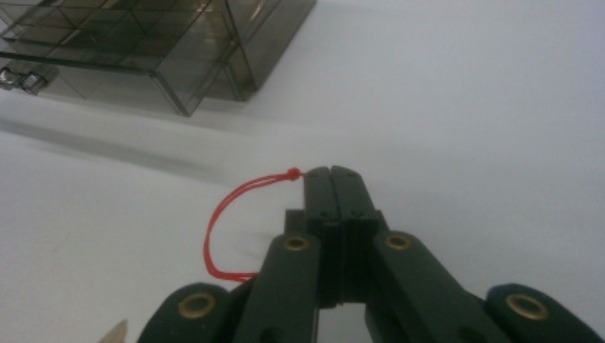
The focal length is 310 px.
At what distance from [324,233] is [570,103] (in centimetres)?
18.5

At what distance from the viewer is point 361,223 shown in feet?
0.26

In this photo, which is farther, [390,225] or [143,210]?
[143,210]

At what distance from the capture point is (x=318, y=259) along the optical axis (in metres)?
0.07

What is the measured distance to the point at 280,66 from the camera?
0.771 ft

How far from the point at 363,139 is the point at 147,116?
156mm

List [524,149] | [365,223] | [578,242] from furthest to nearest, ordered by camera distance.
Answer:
[524,149] > [578,242] > [365,223]

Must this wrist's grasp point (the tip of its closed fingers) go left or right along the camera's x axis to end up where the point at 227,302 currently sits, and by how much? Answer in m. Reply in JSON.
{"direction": "left", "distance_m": 0.022}

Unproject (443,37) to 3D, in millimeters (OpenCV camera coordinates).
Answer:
(104, -98, 227)

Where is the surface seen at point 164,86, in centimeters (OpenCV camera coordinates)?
(-6.5, -4.0, 14.7)

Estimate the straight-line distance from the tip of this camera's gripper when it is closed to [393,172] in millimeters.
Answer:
69

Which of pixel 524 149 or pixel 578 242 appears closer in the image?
pixel 578 242

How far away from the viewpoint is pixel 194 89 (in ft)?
0.55

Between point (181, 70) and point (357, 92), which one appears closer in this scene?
point (181, 70)

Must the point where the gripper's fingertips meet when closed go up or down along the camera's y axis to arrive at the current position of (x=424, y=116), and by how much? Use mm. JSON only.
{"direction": "up", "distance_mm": 39}

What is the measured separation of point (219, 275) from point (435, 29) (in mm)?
228

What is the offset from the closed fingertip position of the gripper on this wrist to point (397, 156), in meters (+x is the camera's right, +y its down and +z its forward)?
(0.044, -0.015, 0.060)

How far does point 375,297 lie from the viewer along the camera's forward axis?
0.239 ft

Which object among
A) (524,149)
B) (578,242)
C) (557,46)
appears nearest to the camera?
(578,242)

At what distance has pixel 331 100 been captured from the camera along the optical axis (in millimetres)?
206

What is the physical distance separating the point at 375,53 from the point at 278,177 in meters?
0.12

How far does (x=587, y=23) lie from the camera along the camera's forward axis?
0.21m

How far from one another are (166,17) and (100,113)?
0.291 feet

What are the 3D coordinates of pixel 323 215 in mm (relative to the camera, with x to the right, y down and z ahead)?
(6, 12, 83)

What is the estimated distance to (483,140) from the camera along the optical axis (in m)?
0.17

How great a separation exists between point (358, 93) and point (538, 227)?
123 mm

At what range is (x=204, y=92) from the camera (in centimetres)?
17.5
